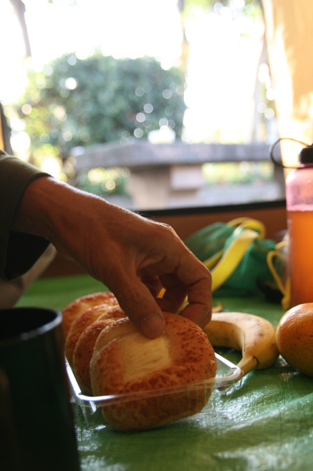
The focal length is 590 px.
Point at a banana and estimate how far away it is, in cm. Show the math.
Position in the image: (244, 338)
Edge pixels: (211, 318), (277, 357)
Size in the image = √((277 - 211)² + (357 - 318)²) = 77 px
Real size ≈ 6.7 cm
Depth = focal length · real size / size in the image = 590 · 6.7 / 77 = 51.3 cm
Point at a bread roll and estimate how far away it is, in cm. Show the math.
Position in the image: (152, 372)
Edge pixels: (91, 385), (215, 357)
Size in the image = √((215 - 91)² + (385 - 357)²) = 127 px
Real size ≈ 8.4 cm
Depth = focal length · real size / size in the image = 590 · 8.4 / 127 = 39.0 cm
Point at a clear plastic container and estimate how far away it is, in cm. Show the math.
Position in the image: (101, 402)
Edge pixels: (74, 402), (242, 375)
Size in the image = √((242 - 74)² + (402 - 375)²) = 170 px
Real size ≈ 11.1 cm
Depth = focal length · real size / size in the image = 590 · 11.1 / 170 = 38.5 cm
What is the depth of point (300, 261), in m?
0.599
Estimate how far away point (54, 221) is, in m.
0.440
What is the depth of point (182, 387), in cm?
37.8
